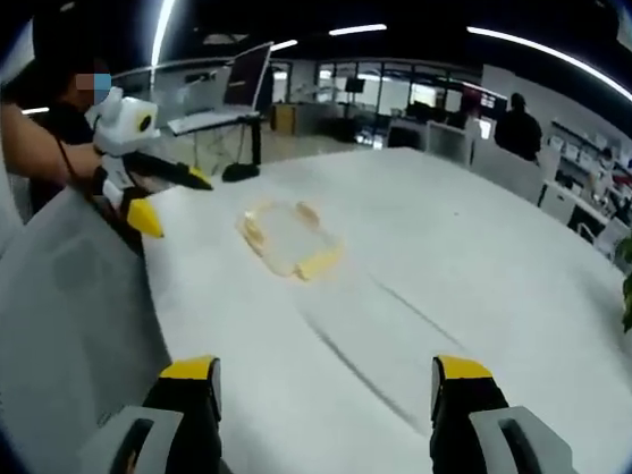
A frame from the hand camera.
Report the depth value at the spot at pixel (407, 161).
[A] 126.9 centimetres
[B] 42.9 centimetres
[C] 61.6 centimetres
[D] 88.4 centimetres
Answer: D
What's the camera depth reading for the spot at pixel (446, 66)?
[A] 209.6 centimetres
[B] 350.2 centimetres
Answer: B
What's the range from the camera to the spot at pixel (200, 93)?
[A] 611.5 centimetres
[B] 427.1 centimetres
[C] 875.5 centimetres
[D] 298.3 centimetres
Answer: B
Tell me which of the spot at pixel (271, 257) and the spot at pixel (311, 307) sits nearer to the lens.
[A] the spot at pixel (271, 257)
[B] the spot at pixel (311, 307)
Answer: B
which one is more distant the spot at pixel (221, 295) or the spot at pixel (244, 240)
[A] the spot at pixel (221, 295)
[B] the spot at pixel (244, 240)
Answer: B
How far do you reckon the spot at pixel (200, 93) is from the spot at pixel (221, 295)?
[A] 1187.6 centimetres
[B] 578.5 centimetres
Answer: B
